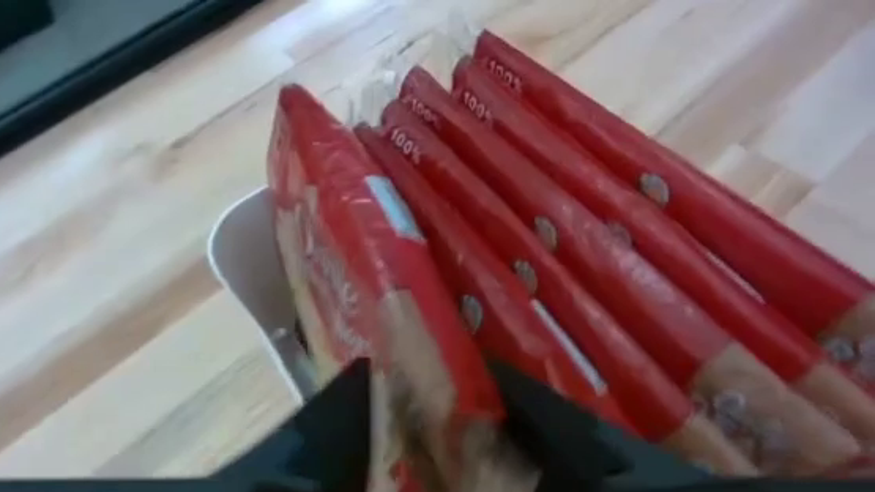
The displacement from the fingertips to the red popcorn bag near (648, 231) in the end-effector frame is 62 millimeters right, 24 millimeters up and 36 millimeters forward.
